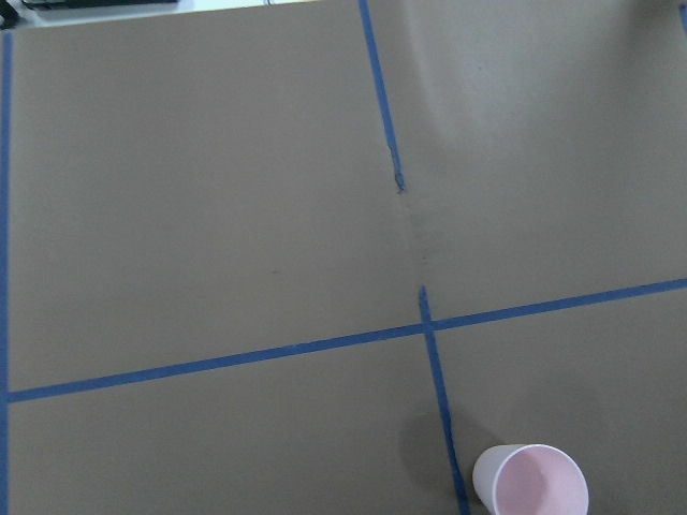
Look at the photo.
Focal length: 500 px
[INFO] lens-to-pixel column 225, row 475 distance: 440 mm
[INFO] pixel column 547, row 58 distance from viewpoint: 563 mm
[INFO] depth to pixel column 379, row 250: 497 mm
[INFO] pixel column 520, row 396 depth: 479 mm
